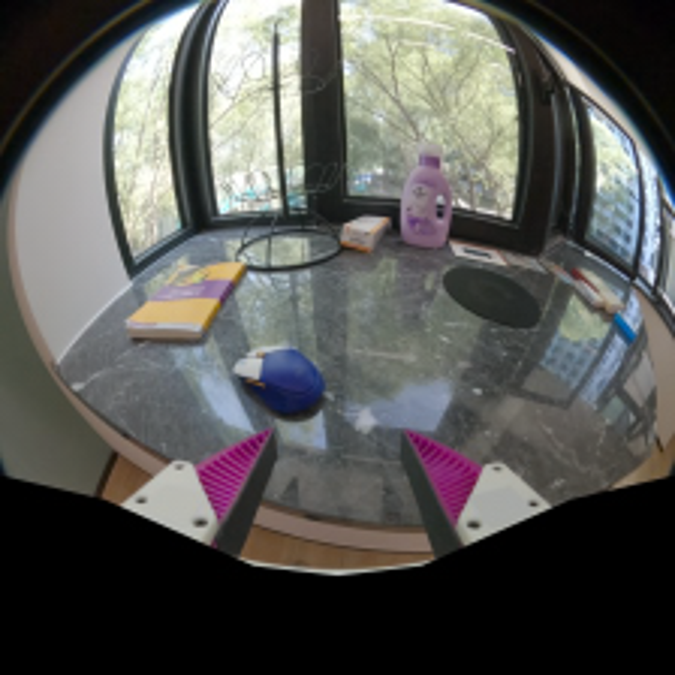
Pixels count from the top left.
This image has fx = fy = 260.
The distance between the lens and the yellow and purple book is 15.7 inches.
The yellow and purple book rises 0.9 inches from the countertop.
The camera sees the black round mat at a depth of 17.6 inches.
